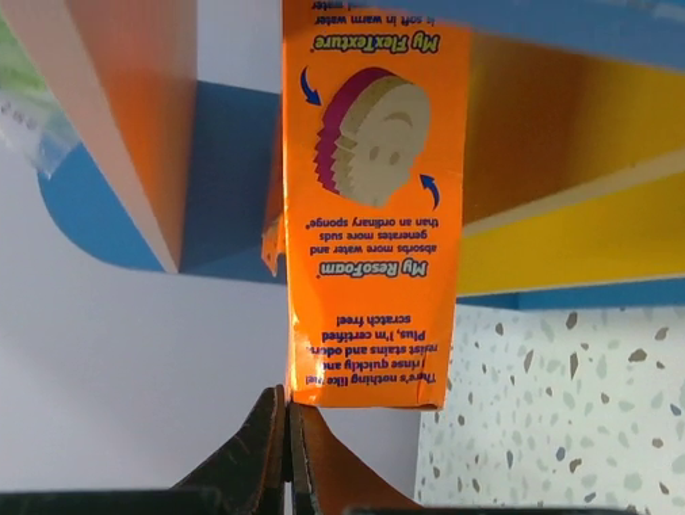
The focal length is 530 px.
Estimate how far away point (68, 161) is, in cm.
51.8
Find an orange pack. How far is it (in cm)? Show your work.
Location: (374, 80)
Endpoints: (284, 200), (460, 213)
Size in the image = √((460 − 284)² + (213 − 200)²) = 176 px
Actual size ≈ 3.9 cm
Depth = focal length × actual size / size in the image = 530 × 3.9 / 176 = 11.7 cm
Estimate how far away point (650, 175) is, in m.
0.13
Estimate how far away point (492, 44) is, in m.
0.19
